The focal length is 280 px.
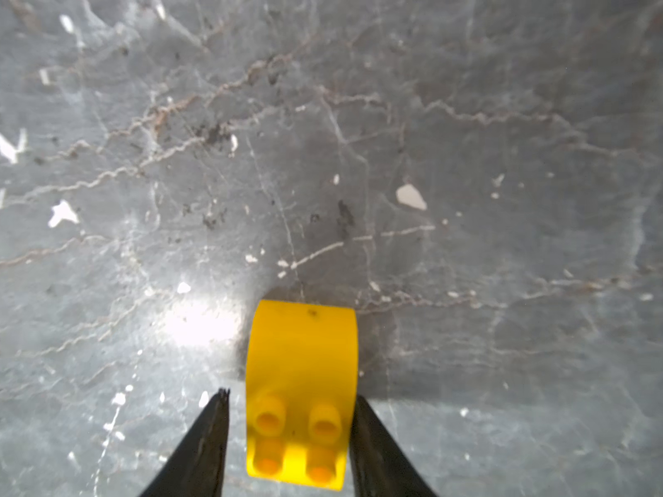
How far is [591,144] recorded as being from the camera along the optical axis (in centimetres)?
8.0

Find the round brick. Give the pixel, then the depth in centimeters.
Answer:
[303, 353], 7.9 centimeters

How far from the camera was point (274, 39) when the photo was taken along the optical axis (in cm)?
6.9

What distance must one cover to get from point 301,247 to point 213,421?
2.08 inches

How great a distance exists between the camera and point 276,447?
0.265 ft

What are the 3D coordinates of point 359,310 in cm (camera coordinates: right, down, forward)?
(0.8, 1.9, 9.2)

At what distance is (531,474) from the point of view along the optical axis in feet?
0.37

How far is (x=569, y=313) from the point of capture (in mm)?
94

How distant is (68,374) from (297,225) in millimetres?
112

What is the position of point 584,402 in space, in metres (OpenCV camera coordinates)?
(0.081, 0.047, 0.103)

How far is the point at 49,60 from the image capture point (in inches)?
2.67

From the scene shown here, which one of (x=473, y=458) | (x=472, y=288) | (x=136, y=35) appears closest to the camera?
(x=136, y=35)

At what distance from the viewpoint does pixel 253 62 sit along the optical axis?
0.07 m

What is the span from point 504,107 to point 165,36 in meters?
0.09

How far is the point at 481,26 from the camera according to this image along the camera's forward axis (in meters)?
0.07

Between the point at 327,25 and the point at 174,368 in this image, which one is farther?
the point at 174,368

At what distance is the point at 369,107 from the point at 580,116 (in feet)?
0.17
